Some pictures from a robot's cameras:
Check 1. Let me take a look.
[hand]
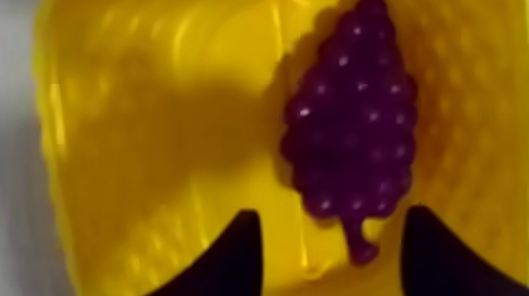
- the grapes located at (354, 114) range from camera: 0.24 metres.
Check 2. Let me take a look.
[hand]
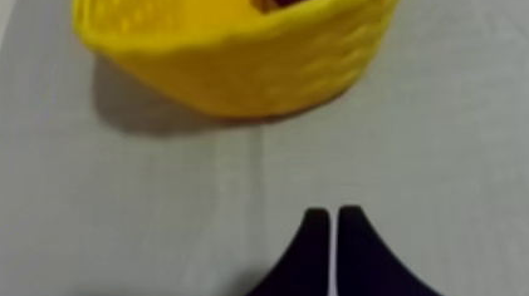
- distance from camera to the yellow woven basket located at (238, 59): 0.24 metres.
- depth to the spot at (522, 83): 0.29 metres.
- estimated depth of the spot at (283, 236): 0.29 metres.
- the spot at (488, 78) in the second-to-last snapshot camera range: 0.18 metres.
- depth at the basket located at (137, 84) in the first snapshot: 0.25 metres.
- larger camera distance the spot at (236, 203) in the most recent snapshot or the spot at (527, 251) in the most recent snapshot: The spot at (236, 203) in the most recent snapshot.
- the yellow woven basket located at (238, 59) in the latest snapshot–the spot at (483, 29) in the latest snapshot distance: 0.18 metres.
